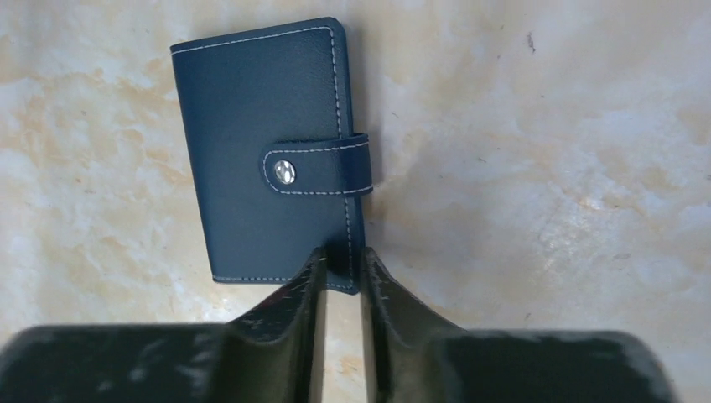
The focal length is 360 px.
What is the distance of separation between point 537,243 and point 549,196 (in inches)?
0.70

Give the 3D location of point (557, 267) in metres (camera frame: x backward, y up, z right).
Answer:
(-0.130, -0.023, 0.073)

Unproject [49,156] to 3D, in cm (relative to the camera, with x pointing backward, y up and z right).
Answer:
(-21.3, 2.8, -18.2)

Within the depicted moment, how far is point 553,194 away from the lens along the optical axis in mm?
124

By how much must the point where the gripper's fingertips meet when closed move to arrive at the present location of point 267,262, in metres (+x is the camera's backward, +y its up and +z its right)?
(-0.007, -0.005, -0.034)

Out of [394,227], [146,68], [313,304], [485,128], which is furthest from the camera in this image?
[146,68]

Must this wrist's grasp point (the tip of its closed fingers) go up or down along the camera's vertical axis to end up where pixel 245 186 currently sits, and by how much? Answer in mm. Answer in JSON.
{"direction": "up", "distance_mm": 28}

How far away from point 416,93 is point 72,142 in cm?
19.6

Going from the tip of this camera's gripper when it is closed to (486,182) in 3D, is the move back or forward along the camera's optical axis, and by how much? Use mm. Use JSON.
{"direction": "back", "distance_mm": 18}

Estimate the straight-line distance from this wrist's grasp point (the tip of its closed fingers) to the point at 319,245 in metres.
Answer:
0.012

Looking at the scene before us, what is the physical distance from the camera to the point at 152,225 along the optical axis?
196 millimetres

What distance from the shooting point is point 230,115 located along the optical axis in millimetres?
142

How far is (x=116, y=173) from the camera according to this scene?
19.6cm

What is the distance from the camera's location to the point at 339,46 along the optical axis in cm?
12.4

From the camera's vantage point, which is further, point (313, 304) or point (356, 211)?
point (356, 211)

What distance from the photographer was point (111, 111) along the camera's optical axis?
0.612 feet

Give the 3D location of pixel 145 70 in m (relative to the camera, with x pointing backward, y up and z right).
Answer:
(-0.173, 0.064, -0.101)

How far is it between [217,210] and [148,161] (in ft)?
0.200

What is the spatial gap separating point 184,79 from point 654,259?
18.3 cm

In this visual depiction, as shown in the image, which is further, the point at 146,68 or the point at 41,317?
the point at 41,317

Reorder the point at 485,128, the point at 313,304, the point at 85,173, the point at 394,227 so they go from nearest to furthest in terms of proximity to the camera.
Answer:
the point at 313,304, the point at 485,128, the point at 394,227, the point at 85,173

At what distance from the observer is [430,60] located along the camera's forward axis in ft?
0.419

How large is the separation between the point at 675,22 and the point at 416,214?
9.7 centimetres

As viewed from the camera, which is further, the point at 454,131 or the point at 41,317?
the point at 41,317

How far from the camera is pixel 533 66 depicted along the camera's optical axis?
0.117 metres

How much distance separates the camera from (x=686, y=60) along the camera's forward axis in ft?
0.341

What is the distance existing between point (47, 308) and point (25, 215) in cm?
7.0
